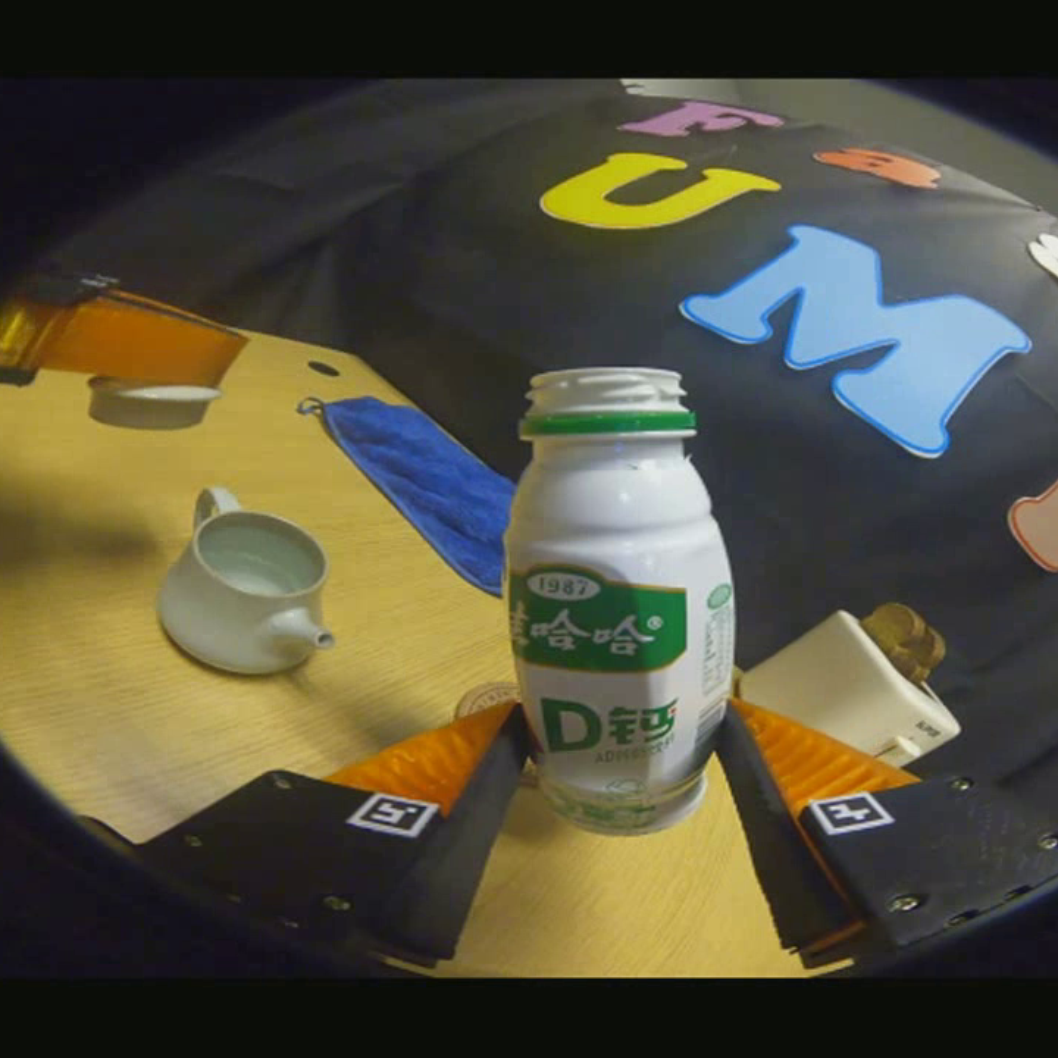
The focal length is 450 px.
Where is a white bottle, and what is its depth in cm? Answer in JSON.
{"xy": [620, 585], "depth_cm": 9.4}
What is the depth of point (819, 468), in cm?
42.6
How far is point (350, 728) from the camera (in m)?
0.173
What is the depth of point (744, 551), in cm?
47.2
